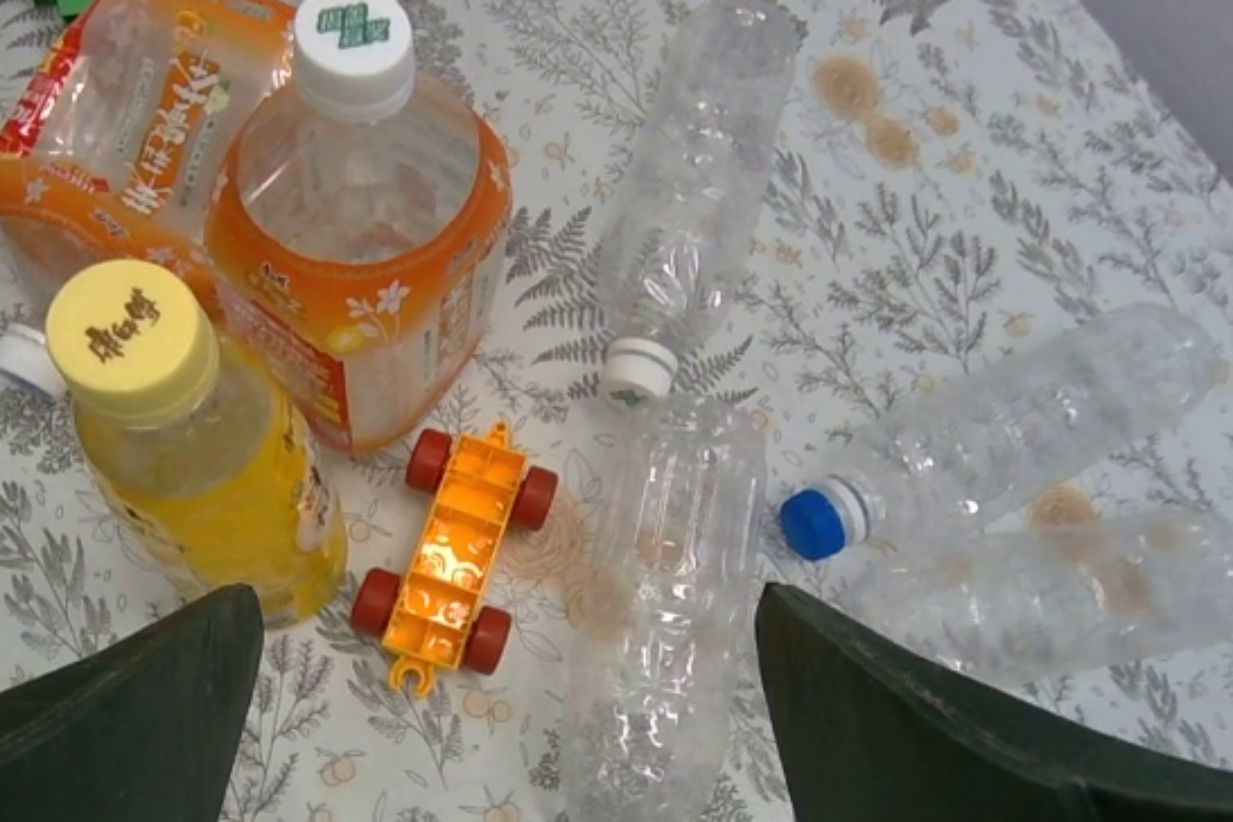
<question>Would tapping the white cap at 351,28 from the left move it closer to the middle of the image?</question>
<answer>yes</answer>
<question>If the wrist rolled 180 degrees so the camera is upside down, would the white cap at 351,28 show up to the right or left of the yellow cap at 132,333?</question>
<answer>left</answer>
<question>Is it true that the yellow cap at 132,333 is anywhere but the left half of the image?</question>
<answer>no</answer>
